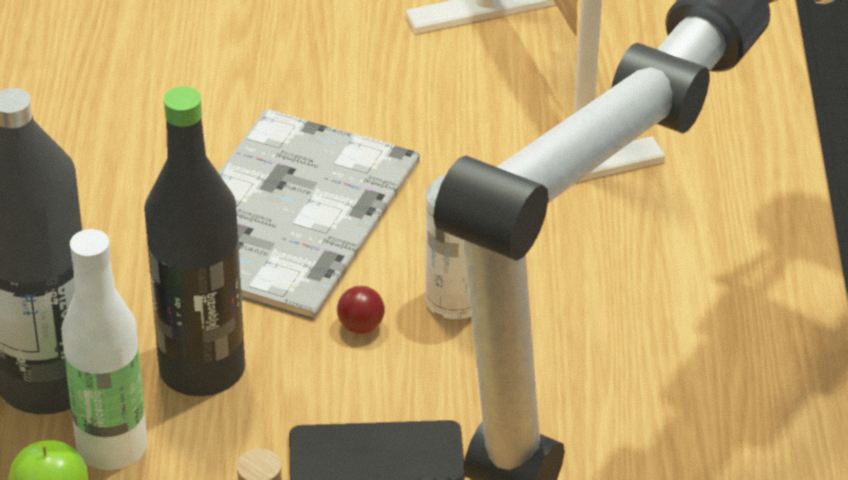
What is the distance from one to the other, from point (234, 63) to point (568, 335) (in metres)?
0.50

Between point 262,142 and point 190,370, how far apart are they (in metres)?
0.33

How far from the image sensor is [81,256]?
1.99 metres

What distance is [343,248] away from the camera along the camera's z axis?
91.54 inches

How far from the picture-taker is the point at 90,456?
213.2 cm

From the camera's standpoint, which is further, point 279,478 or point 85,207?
point 85,207

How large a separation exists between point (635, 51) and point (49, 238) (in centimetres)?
49.3

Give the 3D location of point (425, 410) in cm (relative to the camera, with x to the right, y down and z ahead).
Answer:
(0.1, 14.6, 219.1)

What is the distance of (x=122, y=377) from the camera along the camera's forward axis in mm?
2072

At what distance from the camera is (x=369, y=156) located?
2.42m

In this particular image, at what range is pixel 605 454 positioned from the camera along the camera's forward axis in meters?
2.15

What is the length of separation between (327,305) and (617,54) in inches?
18.05

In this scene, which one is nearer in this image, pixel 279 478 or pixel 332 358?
pixel 279 478

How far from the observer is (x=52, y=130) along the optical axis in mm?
2462

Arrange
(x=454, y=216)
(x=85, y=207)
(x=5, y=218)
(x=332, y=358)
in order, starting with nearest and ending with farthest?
1. (x=454, y=216)
2. (x=5, y=218)
3. (x=332, y=358)
4. (x=85, y=207)

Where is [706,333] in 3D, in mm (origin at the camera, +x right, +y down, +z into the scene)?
(250, 83, 2262)

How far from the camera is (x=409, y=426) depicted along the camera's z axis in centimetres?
216.5

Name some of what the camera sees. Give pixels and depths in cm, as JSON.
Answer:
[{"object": "bottle", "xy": [102, 361], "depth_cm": 205.1}, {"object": "ball", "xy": [360, 309], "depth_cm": 222.9}]
